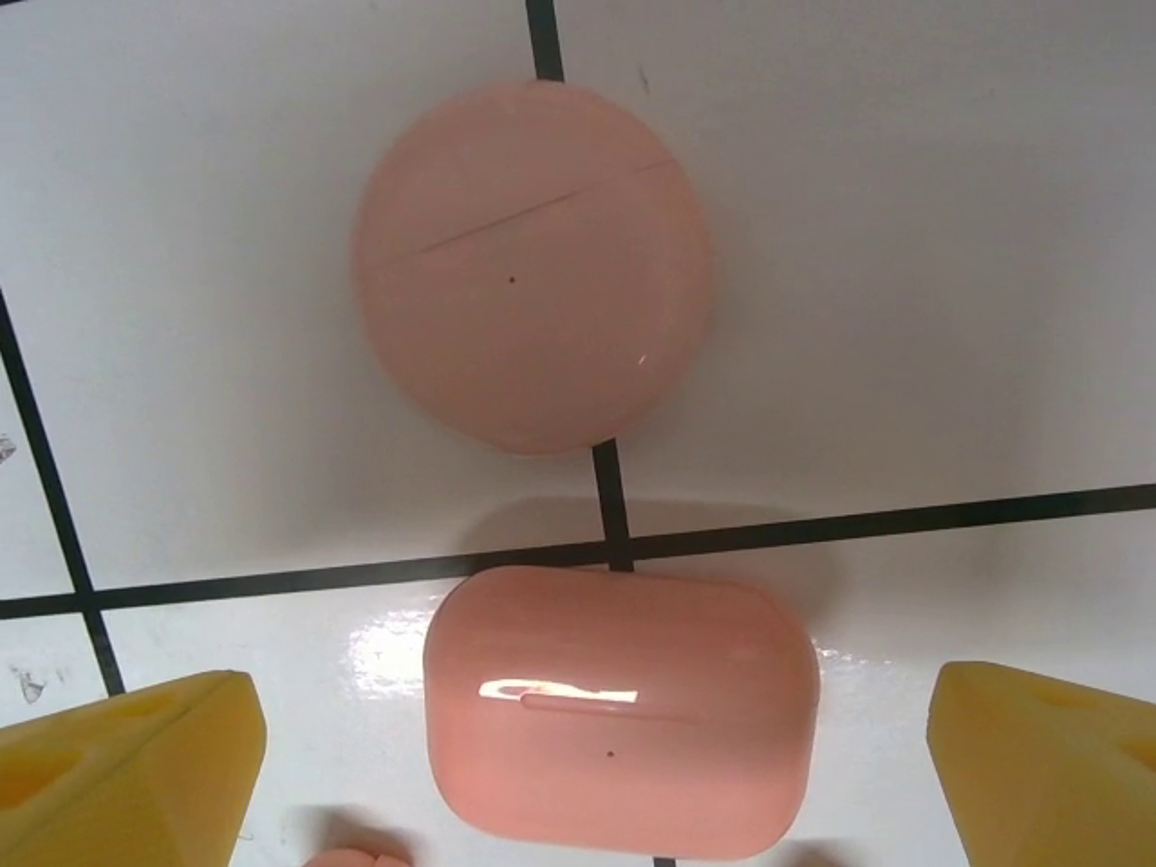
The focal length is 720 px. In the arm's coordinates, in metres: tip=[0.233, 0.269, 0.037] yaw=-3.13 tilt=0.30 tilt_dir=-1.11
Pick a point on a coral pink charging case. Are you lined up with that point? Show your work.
Coral pink charging case: pixel (620, 705)
Where the gripper would land: (603, 657)
Offset right in the image ≈ 0.003 m
Offset up in the image ≈ -0.006 m
Image right, in the arm's axes = (cos(yaw), sin(yaw)) = (cos(-3.13), sin(-3.13)) = (-1.000, -0.012)
Image up, in the arm's axes = (-sin(yaw), cos(yaw)) = (0.012, -1.000)
Move = offset right · image right + offset up · image up = 0.003 · (-1.000, -0.012) + (-0.006) · (0.012, -1.000) = (-0.003, 0.006) m
Goal = tip + move = (0.233, 0.269) + (-0.003, 0.006) = (0.230, 0.275) m
Distance to move = √((-0.003)² + 0.006²) = 0.007 m
Lined up (within 0.02 m)? 0.007 < 0.02, so yes
